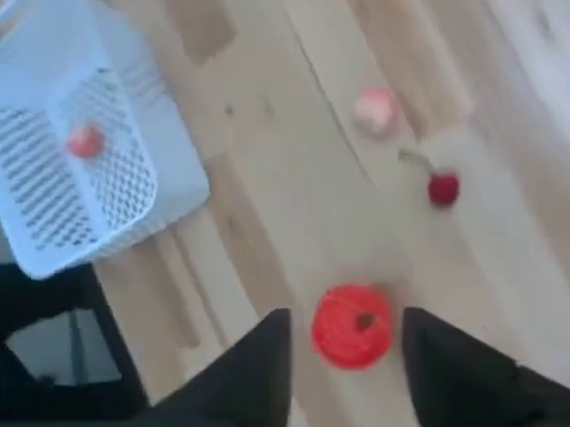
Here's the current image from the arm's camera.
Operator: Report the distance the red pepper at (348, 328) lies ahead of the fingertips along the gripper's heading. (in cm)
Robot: 17.2
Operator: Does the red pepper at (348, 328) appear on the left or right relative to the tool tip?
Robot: right
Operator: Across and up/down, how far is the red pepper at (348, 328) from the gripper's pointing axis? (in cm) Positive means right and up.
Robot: [1.9, -10.4]
